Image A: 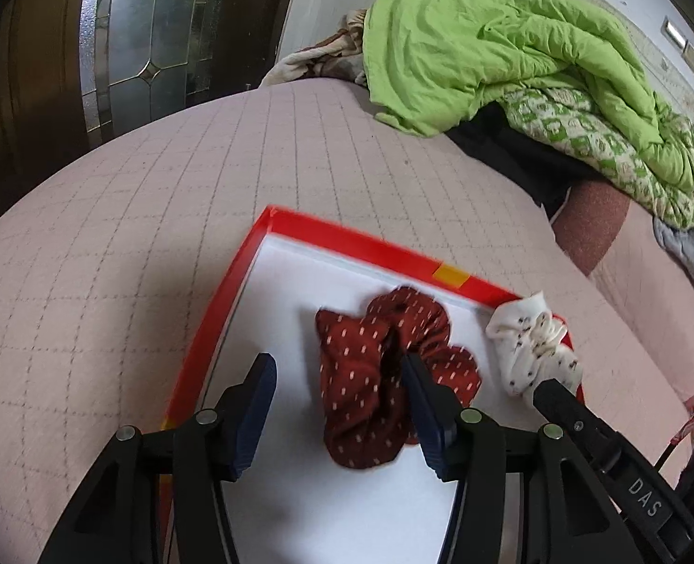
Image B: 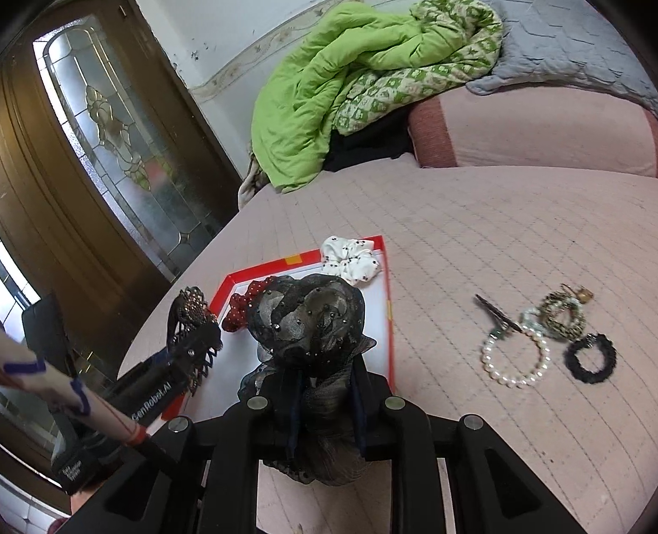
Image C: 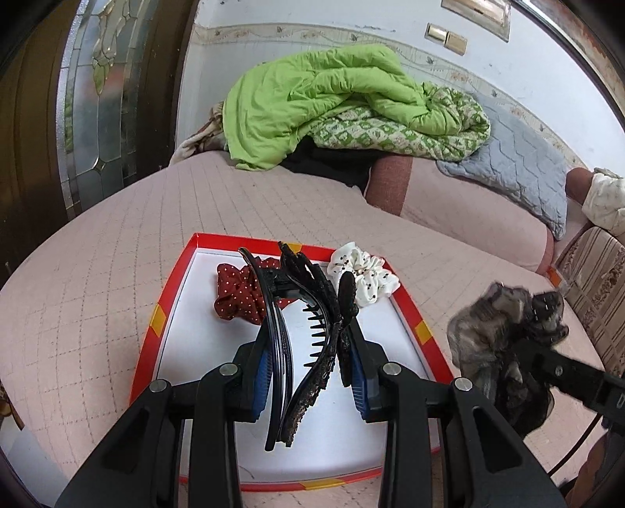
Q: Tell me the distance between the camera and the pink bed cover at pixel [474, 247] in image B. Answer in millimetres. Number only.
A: 302
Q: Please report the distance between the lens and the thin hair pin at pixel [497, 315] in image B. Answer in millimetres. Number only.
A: 212
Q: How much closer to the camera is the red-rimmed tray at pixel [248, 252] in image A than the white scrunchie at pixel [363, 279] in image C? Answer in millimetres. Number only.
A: 116
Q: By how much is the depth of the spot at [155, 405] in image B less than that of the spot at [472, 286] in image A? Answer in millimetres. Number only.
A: 87
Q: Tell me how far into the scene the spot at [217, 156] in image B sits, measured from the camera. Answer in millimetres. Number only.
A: 1059
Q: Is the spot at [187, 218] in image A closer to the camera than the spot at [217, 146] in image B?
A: Yes.
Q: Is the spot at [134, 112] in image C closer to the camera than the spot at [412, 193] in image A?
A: No.
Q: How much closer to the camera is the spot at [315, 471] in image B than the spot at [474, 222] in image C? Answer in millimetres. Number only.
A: 519
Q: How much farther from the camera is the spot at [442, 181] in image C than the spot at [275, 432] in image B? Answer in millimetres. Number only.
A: 523
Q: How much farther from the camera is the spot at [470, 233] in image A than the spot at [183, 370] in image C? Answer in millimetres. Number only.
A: 123
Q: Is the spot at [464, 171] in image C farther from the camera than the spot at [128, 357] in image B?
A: Yes.
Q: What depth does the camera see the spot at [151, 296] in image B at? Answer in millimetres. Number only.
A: 817
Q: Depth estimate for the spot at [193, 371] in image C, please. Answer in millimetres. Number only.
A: 162
